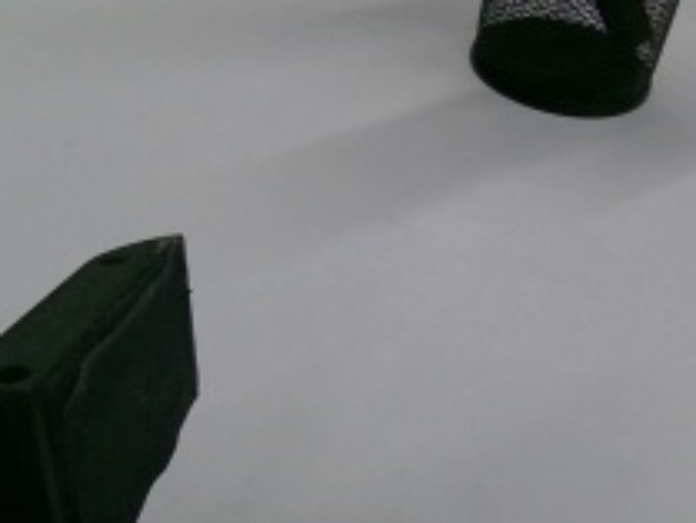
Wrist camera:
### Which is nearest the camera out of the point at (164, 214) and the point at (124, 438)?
The point at (124, 438), by the look of it.

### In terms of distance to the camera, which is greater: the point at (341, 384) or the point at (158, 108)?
It's the point at (158, 108).

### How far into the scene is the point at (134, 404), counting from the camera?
Approximately 87 mm.

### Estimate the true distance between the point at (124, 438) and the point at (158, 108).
Close to 218 mm.

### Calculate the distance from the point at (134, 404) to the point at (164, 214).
Estimated: 157 mm.

